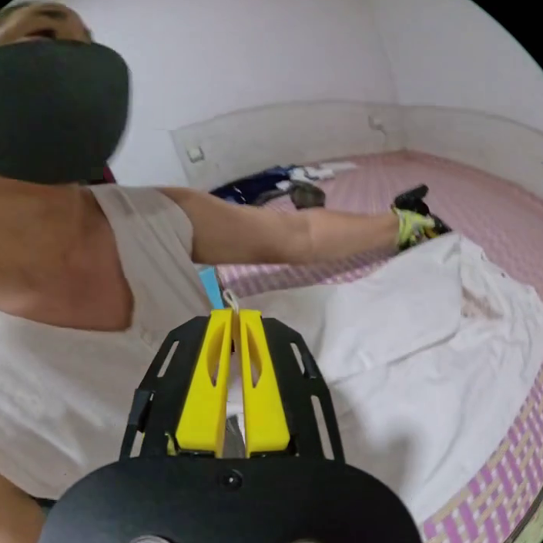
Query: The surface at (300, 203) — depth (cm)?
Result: approx. 92.2 cm
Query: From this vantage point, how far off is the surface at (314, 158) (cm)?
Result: approx. 168.2 cm
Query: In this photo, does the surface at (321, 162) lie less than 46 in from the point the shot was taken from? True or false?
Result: false
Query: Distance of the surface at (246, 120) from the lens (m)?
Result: approx. 1.395 m
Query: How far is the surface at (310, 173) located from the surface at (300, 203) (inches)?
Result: approx. 18.1 in
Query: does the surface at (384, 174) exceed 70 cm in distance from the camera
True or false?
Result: true
